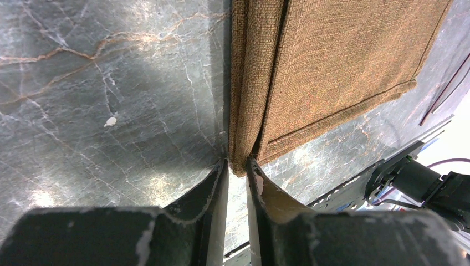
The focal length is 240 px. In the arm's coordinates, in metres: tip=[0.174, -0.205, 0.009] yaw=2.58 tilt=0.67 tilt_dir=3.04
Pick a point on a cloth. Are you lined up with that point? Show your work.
Cloth: at (328, 55)
Where the gripper would land if lowered straight down: (235, 163)
Error right in the picture: about 0.070 m
Error up in the picture: about 0.054 m
Picture right, in the arm's axes = (cos(yaw), sin(yaw)) = (cos(2.58), sin(2.58)) = (-0.846, 0.533)
Picture up, in the arm's axes = (-sin(yaw), cos(yaw)) = (-0.533, -0.846)
Move = error right * picture right + error up * picture up = 0.070 * (-0.846, 0.533) + 0.054 * (-0.533, -0.846) = (-0.088, -0.008) m
Goal = tip + move = (0.174, -0.205) + (-0.088, -0.008) = (0.086, -0.213) m
Length of the move = sqrt((-0.088)^2 + (-0.008)^2) = 0.088 m
Lined up (within 0.02 m)? 0.088 >= 0.02, so no
